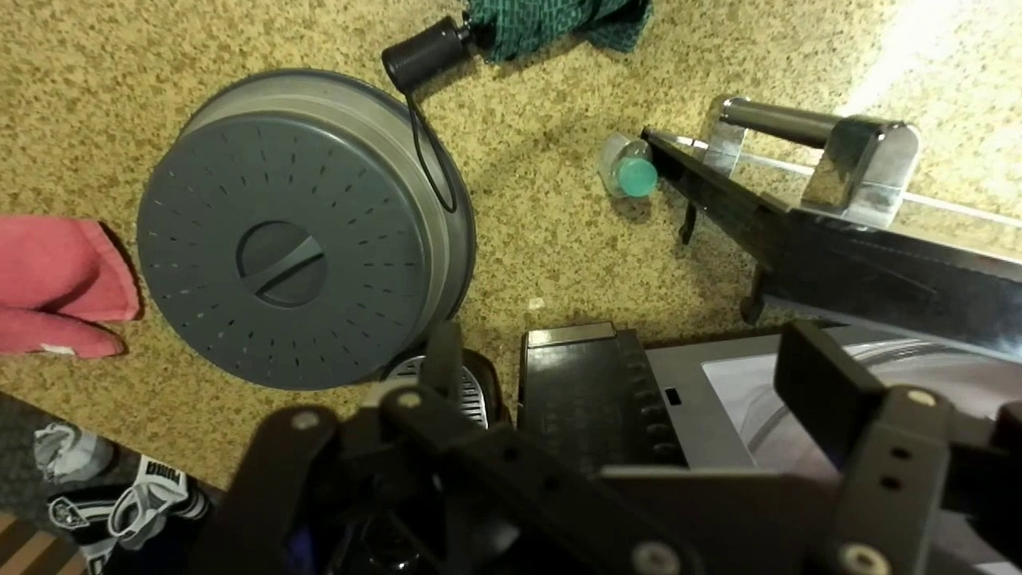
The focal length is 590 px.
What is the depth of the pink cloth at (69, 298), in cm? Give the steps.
Real size ≈ 11.7 cm
Edges: (69, 218), (69, 350)
Size in pixels = 350 - 218 = 132 px
Depth = focal length · real size / size in pixels = 590 · 11.7 / 132 = 52.3 cm
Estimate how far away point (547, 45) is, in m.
0.443
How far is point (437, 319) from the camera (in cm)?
49.3
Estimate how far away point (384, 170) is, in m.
0.400
